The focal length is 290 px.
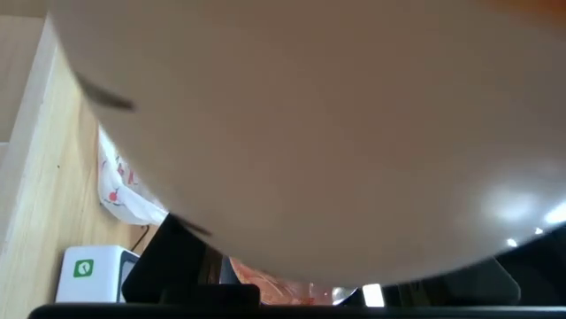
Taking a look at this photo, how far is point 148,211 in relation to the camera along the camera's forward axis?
486mm

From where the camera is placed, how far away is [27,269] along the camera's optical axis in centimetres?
27.4

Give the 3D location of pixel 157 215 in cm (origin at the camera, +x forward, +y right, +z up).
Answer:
(49.5, -21.5, -9.7)

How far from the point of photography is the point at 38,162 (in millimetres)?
298

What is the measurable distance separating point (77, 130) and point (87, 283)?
0.201m

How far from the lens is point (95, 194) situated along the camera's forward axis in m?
0.438

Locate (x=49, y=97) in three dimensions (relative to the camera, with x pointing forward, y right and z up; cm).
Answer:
(32.7, -26.6, 7.0)

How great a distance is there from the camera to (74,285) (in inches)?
12.02

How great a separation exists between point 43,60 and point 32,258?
0.212 metres

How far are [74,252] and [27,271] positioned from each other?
0.158ft

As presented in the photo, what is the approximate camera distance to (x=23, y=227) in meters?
0.271

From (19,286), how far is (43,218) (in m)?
0.070

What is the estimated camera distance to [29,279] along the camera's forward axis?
274mm

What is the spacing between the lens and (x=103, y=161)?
0.419m

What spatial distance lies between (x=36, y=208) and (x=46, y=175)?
1.52 inches

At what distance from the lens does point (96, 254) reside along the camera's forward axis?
1.075 feet

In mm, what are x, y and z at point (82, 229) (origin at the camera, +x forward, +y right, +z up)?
(391, -273, -96)
